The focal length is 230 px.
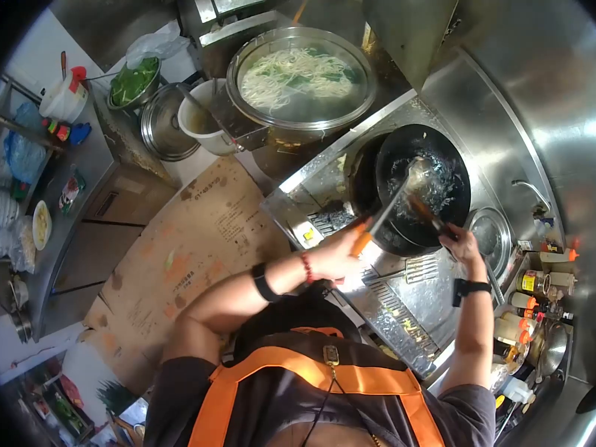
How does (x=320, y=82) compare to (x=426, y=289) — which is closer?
(x=426, y=289)

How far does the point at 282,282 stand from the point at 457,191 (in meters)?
0.64

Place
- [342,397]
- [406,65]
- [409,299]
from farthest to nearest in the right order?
[409,299], [406,65], [342,397]

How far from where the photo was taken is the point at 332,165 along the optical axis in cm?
69.2

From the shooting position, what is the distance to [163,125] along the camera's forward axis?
3.641 feet

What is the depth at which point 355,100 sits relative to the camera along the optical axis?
2.665 ft

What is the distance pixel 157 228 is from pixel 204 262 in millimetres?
431

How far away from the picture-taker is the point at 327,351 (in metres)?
0.27

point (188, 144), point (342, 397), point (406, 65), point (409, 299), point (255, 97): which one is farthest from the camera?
point (188, 144)

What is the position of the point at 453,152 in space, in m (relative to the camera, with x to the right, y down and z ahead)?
(0.498, -0.236, 0.591)

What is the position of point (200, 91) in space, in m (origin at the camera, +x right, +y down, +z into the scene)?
(-0.548, -0.726, 1.029)

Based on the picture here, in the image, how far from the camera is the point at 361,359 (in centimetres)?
26.4

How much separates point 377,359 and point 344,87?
36.04 inches

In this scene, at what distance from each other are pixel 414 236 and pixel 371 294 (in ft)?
0.73

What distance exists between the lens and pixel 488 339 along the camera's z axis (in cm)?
27.2

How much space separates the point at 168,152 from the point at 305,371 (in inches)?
56.05

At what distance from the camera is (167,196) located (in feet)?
4.30

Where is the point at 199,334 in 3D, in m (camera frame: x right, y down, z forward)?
(-0.133, 0.144, 0.257)

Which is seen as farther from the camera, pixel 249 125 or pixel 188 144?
pixel 188 144

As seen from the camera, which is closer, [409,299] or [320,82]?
[409,299]

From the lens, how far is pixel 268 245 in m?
1.43

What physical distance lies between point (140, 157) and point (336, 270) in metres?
1.13

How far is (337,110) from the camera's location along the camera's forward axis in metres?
0.77
